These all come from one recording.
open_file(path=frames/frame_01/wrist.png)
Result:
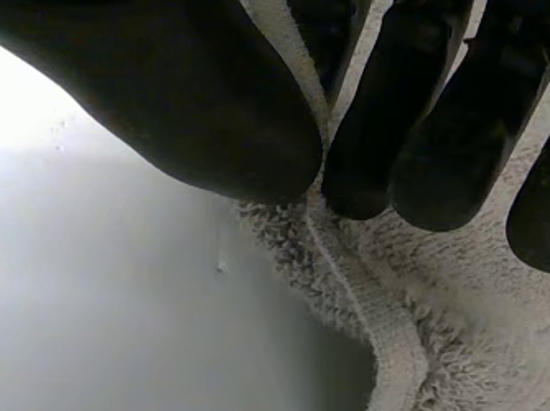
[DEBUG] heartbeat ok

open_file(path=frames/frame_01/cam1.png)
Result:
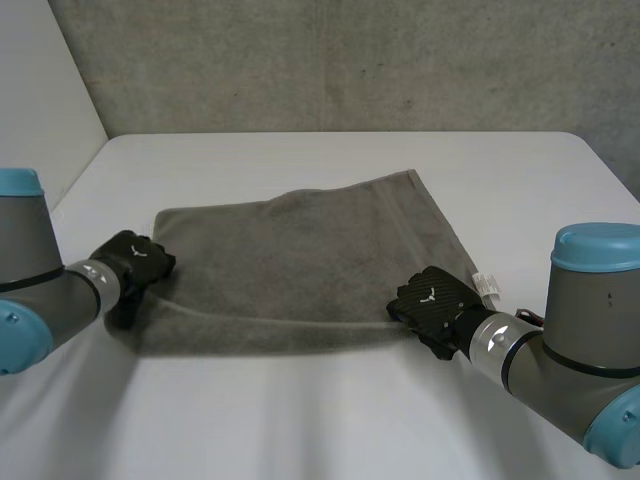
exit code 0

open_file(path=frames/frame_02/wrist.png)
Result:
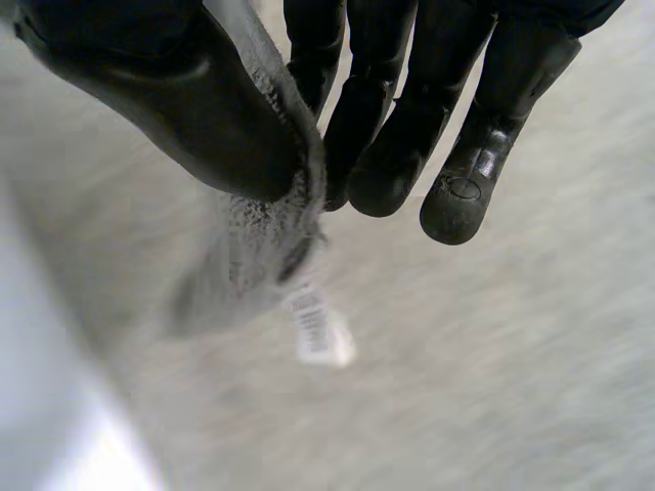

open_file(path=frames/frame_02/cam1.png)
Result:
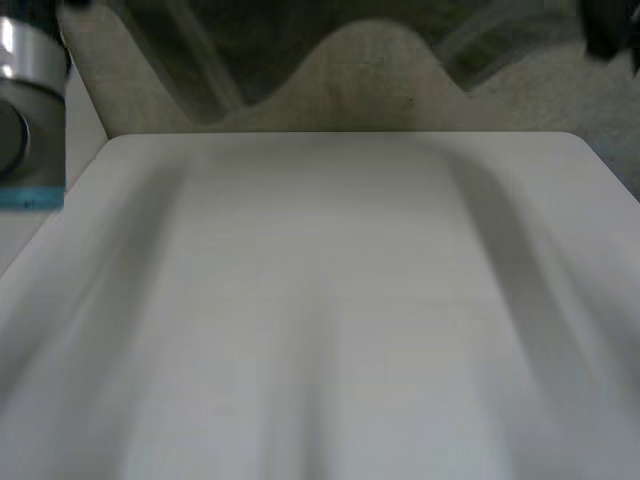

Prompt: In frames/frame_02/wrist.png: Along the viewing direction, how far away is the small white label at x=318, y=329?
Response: approx. 58.7 cm

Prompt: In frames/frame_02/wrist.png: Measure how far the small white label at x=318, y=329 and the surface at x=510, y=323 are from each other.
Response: approx. 27.7 cm

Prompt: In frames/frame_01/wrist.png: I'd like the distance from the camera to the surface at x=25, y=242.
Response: approx. 13.5 cm

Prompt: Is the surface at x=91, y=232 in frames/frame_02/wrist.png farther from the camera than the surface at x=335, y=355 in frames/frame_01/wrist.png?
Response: yep

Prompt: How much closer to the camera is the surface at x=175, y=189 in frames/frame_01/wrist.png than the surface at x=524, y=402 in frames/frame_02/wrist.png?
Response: 41.2 cm

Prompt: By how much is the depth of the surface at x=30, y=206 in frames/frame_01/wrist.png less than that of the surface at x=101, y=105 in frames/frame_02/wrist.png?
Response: 48.8 cm

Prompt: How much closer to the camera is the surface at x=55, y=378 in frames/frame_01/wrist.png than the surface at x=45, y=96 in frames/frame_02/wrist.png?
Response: 51.0 cm

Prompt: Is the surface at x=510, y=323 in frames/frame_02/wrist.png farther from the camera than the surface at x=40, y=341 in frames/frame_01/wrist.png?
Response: yep

